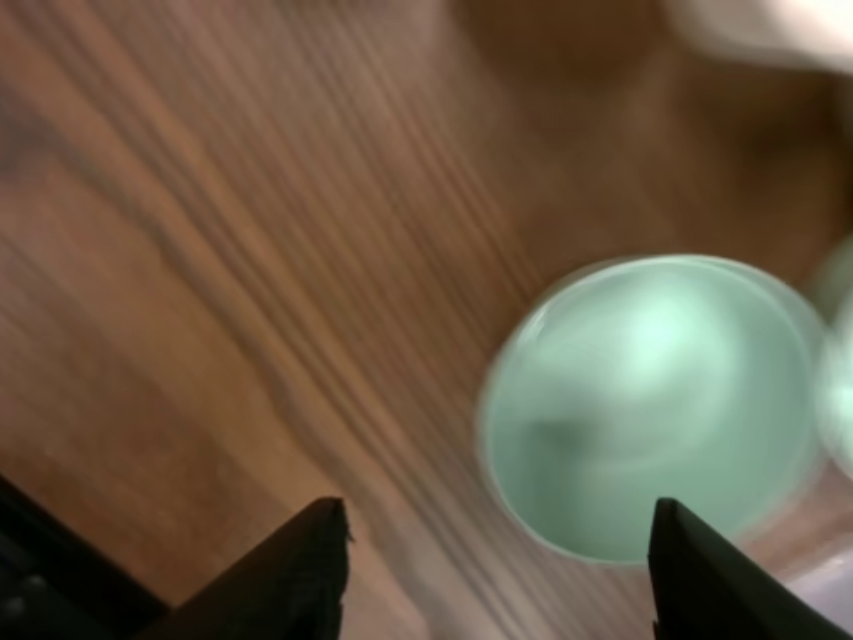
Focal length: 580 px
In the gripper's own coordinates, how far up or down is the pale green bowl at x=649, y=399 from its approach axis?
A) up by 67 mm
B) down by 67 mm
B) down by 67 mm
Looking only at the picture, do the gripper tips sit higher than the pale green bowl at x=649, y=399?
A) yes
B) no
B) no
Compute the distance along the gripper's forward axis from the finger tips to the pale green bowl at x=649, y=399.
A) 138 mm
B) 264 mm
A) 138 mm
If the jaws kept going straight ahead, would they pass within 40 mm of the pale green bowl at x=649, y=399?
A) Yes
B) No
B) No
